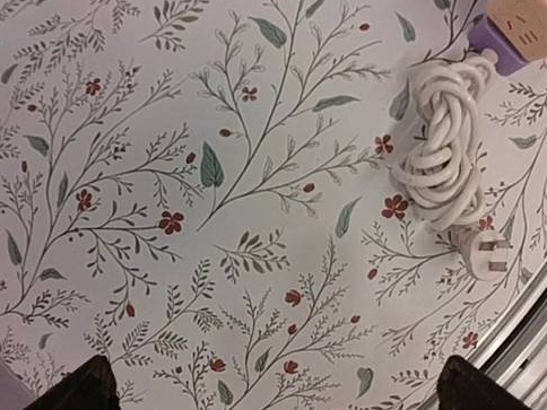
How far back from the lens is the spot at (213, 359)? Roughly 0.281 meters from the viewpoint.
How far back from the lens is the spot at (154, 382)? Roughly 0.285 meters from the viewpoint.
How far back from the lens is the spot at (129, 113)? Roughly 0.275 meters from the viewpoint.
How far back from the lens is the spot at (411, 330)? Roughly 0.273 meters from the viewpoint.
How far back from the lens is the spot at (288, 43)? Roughly 0.267 meters from the viewpoint.
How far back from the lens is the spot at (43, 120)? Roughly 0.278 meters from the viewpoint.
